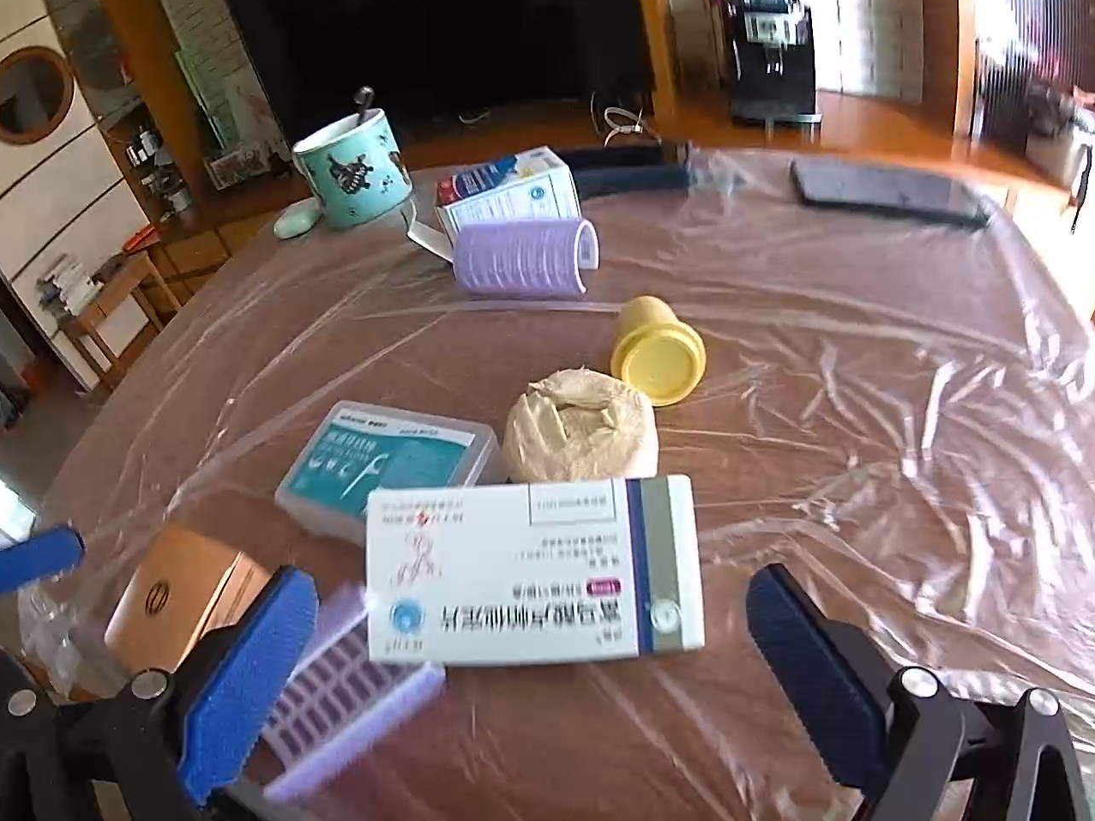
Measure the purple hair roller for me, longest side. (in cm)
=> It comes to about 7.7 cm.
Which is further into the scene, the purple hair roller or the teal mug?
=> It's the teal mug.
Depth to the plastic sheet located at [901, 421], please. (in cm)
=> Looks like 17.4 cm.
